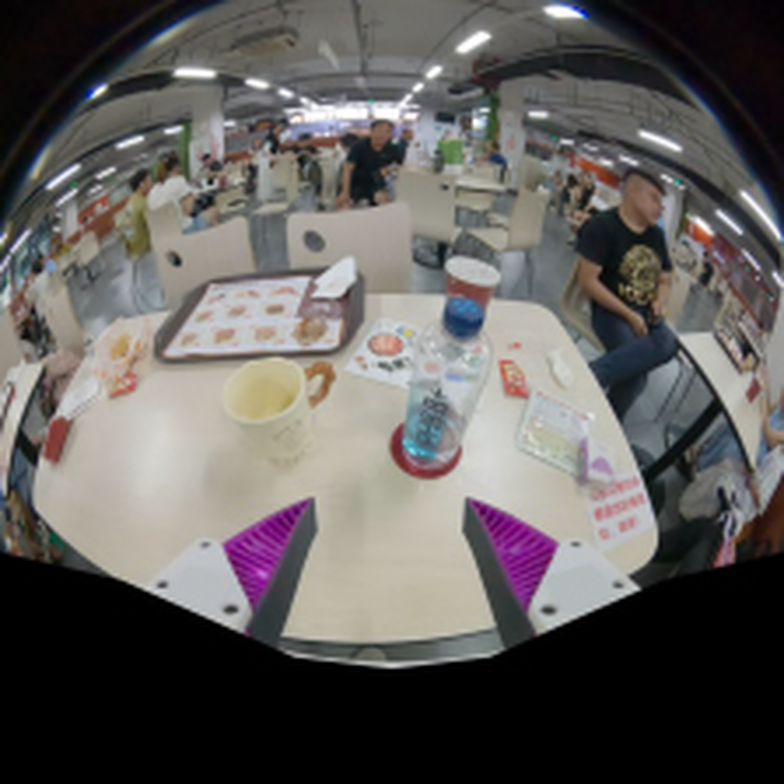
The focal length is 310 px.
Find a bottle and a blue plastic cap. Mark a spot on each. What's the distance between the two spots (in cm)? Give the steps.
Bottle: at (453, 358), depth ≈ 21.4 cm
Blue plastic cap: at (463, 320), depth ≈ 20.4 cm
Difference in the image plane ≈ 2.7 cm
Depth difference = 21.4 - 20.4 = 1.0 cm
Distance = sqrt(difference in the image plane^2 + depth difference^2) = sqrt(2.7^2 + 1.0^2) = 2.9 cm
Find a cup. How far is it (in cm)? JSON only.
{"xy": [271, 400], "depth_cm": 36.1}
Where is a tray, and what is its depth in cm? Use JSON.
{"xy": [348, 309], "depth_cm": 55.7}
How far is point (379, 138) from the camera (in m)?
1.741
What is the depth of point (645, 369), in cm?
80.5
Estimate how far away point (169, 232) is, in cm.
150.0
